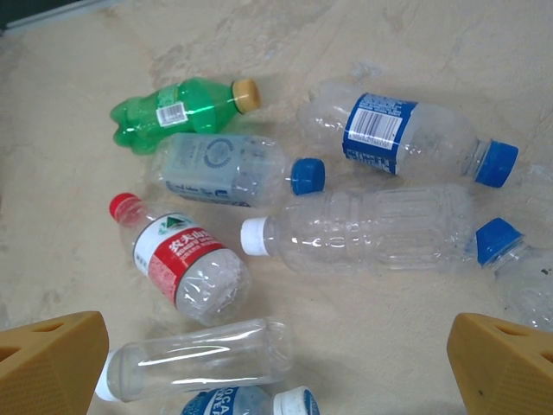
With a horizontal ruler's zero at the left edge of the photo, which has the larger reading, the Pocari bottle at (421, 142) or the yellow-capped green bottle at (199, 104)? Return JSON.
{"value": "the Pocari bottle"}
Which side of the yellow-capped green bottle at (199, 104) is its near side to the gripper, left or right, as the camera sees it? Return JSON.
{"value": "right"}
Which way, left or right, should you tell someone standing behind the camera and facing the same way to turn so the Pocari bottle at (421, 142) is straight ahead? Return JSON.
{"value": "right"}
